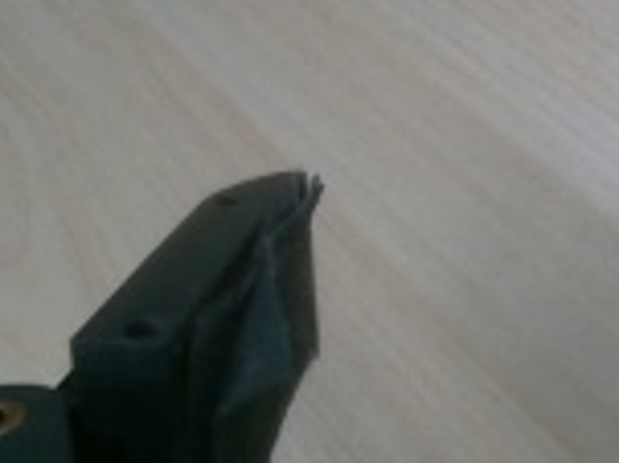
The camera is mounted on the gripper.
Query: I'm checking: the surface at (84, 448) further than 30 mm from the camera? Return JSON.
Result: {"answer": true}
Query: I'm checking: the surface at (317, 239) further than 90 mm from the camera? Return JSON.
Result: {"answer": true}
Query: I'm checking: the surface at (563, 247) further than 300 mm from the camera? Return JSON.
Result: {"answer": false}
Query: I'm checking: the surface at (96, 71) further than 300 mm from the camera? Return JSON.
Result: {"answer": false}
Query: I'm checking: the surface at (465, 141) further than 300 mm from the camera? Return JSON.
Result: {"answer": false}
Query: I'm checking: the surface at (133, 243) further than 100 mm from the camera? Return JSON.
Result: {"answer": true}
